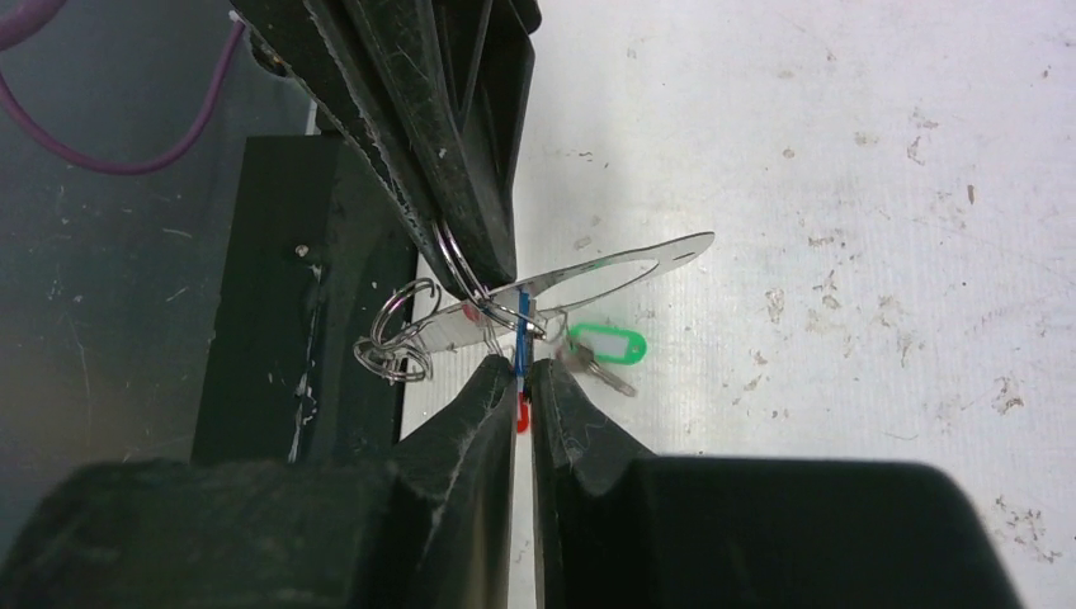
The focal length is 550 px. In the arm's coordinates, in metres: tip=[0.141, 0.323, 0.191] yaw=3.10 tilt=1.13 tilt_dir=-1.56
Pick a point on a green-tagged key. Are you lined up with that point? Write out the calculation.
Green-tagged key: at (618, 345)
Spot straight below the gripper: (565, 413)
Gap right in the picture ≈ 0.033 m
Gap up in the picture ≈ 0.040 m
Picture right, in the arm's axes = (cos(yaw), sin(yaw)) = (cos(3.10), sin(3.10)) = (-0.999, 0.042)
Picture up, in the arm's axes = (-sin(yaw), cos(yaw)) = (-0.042, -0.999)
Move = gap right × picture right + gap up × picture up = 0.033 × (-0.999, 0.042) + 0.040 × (-0.042, -0.999) = (-0.035, -0.039) m
Goal = tip + move = (0.141, 0.323) + (-0.035, -0.039) = (0.106, 0.284) m
Distance to move = √((-0.035)² + (-0.039)²) = 0.052 m
Lined up (within 0.02 m)? 0.052 ≥ 0.02, so no
